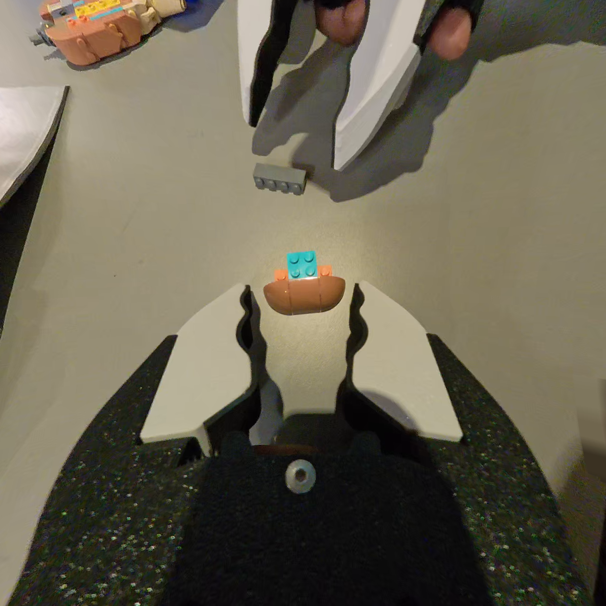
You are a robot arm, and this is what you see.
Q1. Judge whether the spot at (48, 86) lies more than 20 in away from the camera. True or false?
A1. False

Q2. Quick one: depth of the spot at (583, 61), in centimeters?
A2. 17.5

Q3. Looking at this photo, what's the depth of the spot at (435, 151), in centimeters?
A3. 16.5

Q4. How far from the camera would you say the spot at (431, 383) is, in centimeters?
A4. 7.3

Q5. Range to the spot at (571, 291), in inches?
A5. 5.6

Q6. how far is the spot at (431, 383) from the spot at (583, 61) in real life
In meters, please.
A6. 0.266

